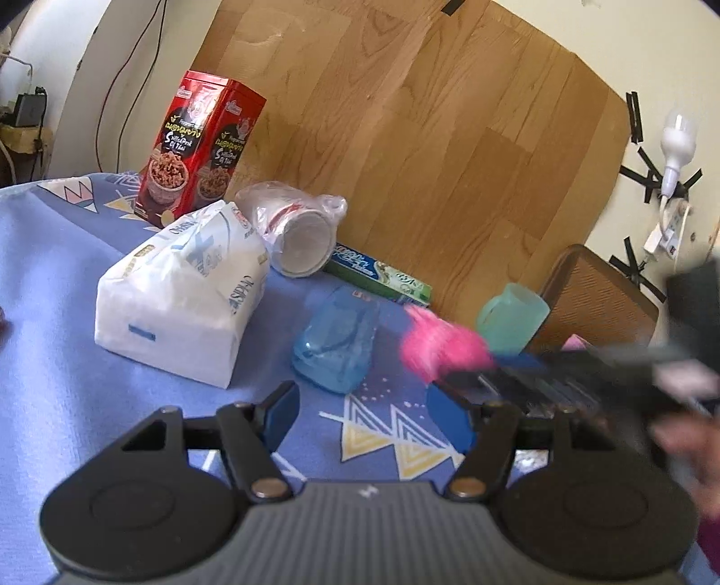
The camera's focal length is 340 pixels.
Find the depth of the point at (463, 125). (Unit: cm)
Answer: 44.4 cm.
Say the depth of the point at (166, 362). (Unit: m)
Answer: 0.153 m.
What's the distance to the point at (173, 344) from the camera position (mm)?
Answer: 149 mm.
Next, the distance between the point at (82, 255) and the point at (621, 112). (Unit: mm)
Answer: 793 mm.
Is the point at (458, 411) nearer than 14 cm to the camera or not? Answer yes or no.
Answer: Yes.
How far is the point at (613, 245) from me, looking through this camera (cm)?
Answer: 50.9 cm.
